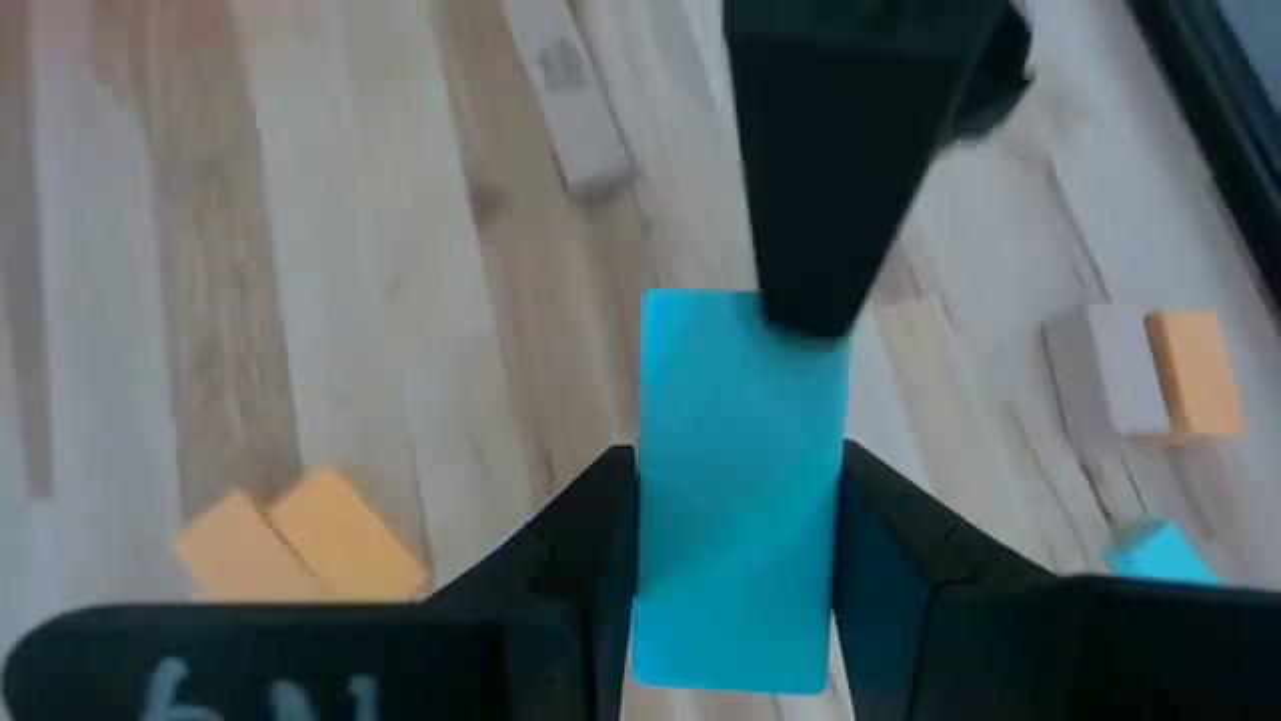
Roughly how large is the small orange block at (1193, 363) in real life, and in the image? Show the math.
Real span: about 5.8 cm
Opposite edges: (1182, 313), (1210, 436)
Span in the image = sqrt((1210 - 1182)^2 + (436 - 313)^2) = 126 px
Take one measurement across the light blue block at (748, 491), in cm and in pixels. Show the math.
Real span: about 2.7 cm
Opposite edges: (641, 487), (835, 496)
Span in the image = sqrt((835 - 641)^2 + (496 - 487)^2) = 194 px
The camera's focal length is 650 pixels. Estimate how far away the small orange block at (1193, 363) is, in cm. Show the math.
Depth = focal length * real span / span in the image = 650 * 5.8 / 126 = 29.9 cm
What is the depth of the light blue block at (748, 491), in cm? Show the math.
Depth = focal length * real span / span in the image = 650 * 2.7 / 194 = 9.0 cm
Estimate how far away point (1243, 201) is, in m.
0.35
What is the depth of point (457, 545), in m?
0.26
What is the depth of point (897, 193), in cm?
7.8
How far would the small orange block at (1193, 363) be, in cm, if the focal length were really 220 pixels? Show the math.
Depth = focal length * real span / span in the image = 220 * 5.8 / 126 = 10.1 cm
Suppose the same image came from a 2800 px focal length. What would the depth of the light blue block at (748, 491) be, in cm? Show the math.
Depth = focal length * real span / span in the image = 2800 * 2.7 / 194 = 39.0 cm
